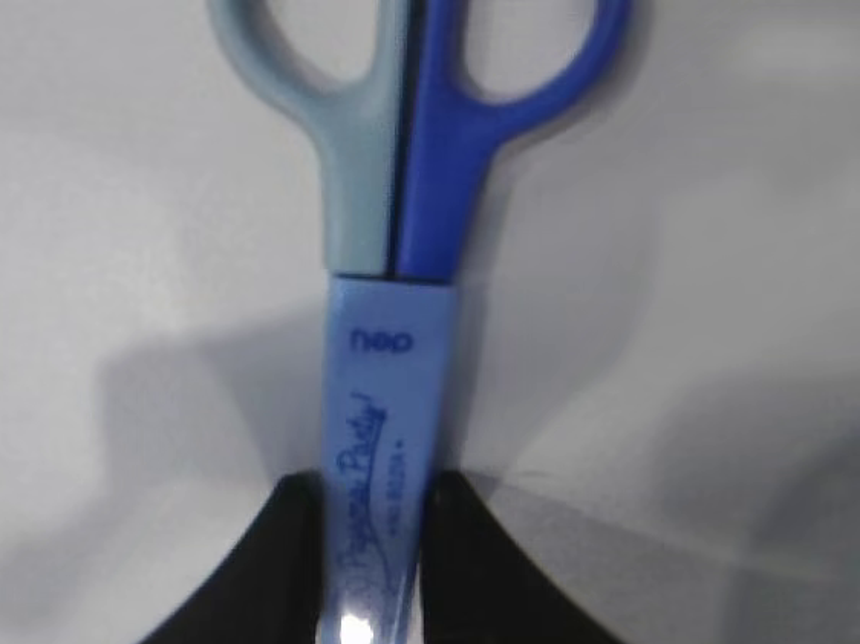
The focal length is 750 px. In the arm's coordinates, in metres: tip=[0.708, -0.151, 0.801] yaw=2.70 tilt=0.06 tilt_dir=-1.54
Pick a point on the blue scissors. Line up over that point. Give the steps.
Blue scissors: pixel (394, 383)
Spot straight below the gripper: (366, 496)
Gap right in the picture ≈ 0.004 m
Gap up in the picture ≈ 0.024 m
Picture right, in the arm's axes = (cos(yaw), sin(yaw)) = (cos(2.70), sin(2.70)) = (-0.904, 0.427)
Picture up, in the arm's axes = (-sin(yaw), cos(yaw)) = (-0.427, -0.904)
Move = gap right × picture right + gap up × picture up = 0.004 × (-0.904, 0.427) + 0.024 × (-0.427, -0.904) = (-0.014, -0.020) m
Goal = tip + move = (0.708, -0.151) + (-0.014, -0.020) = (0.694, -0.171) m
Length of the move = √((-0.014)² + (-0.020)²) = 0.024 m
Lined up before moving (within 0.02 m)? 0.024 ≥ 0.02, so no
